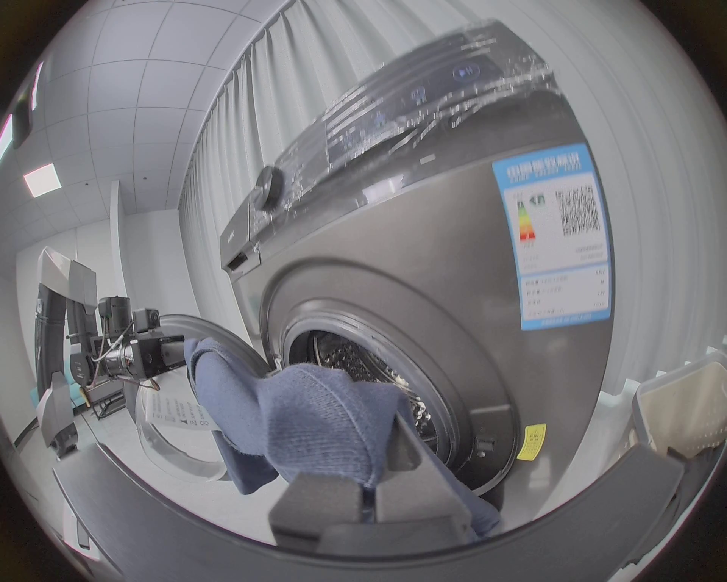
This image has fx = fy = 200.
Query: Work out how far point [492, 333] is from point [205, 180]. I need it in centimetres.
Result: about 270.8 centimetres
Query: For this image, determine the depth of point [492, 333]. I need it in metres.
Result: about 0.127 metres
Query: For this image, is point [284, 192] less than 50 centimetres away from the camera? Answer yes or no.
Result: yes
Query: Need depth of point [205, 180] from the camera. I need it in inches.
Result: about 64.5 inches
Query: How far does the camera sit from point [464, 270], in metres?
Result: about 0.128 metres
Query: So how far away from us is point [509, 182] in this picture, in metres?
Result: about 0.095 metres
